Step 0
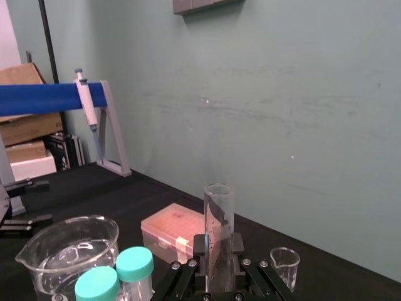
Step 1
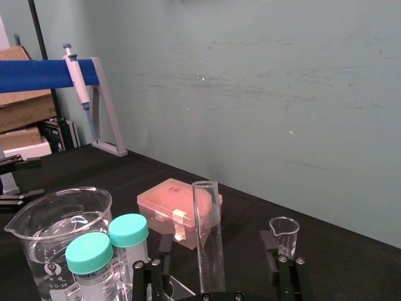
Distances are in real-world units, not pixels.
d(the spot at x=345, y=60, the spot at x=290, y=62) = 130mm
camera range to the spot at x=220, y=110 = 840mm
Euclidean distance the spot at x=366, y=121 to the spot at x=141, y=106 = 878mm
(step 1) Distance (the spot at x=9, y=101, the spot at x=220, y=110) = 1405mm
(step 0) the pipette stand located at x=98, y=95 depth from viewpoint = 688mm
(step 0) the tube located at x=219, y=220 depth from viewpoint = 147mm
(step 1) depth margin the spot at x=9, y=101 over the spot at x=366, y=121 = 919mm
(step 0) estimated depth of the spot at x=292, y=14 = 618mm
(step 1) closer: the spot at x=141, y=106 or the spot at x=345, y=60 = the spot at x=345, y=60
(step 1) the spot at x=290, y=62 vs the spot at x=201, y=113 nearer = the spot at x=290, y=62
